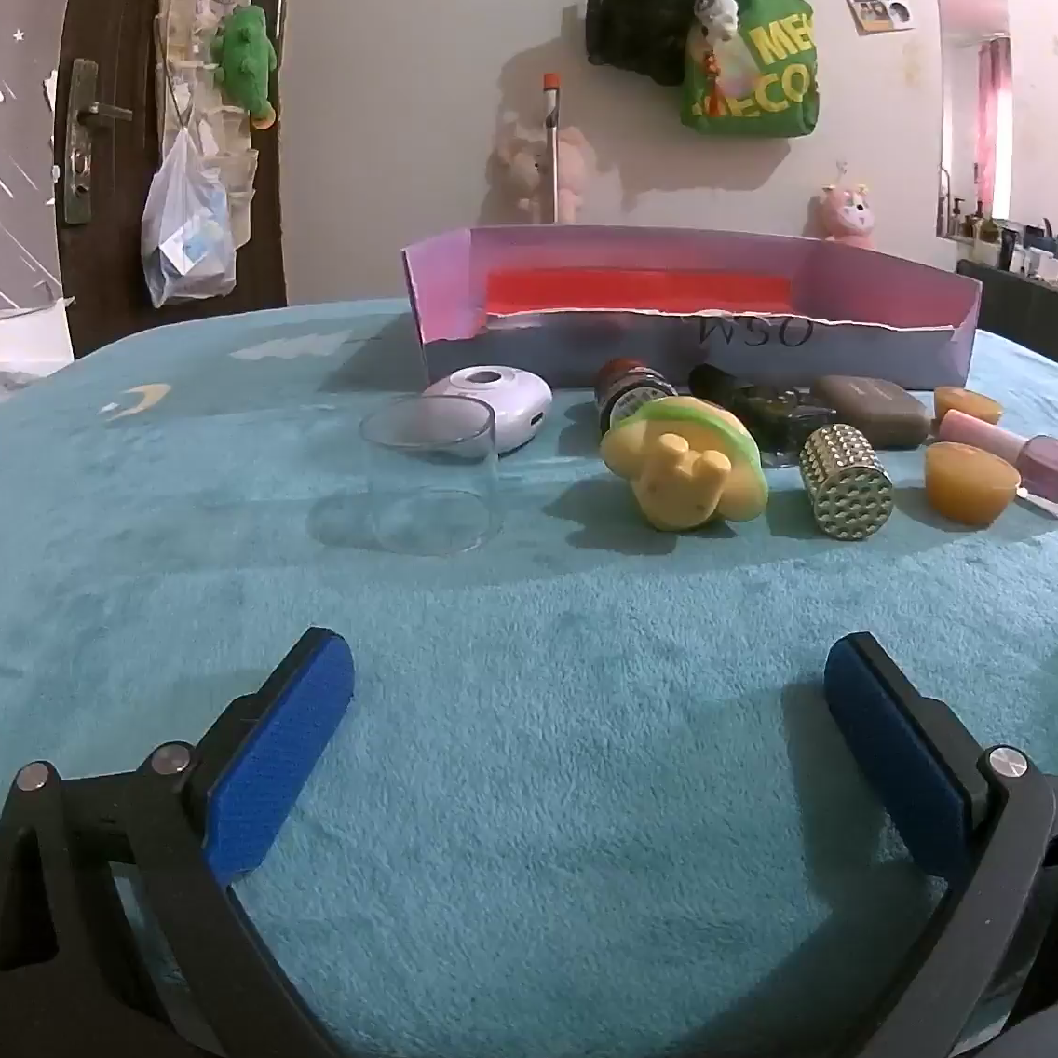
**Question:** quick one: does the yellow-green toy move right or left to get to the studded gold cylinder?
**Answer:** right

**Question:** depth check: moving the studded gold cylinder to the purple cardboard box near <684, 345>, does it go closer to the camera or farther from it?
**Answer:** farther

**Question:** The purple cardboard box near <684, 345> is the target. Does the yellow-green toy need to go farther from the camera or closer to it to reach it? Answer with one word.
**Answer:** farther

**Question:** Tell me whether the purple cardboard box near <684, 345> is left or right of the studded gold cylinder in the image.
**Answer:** left

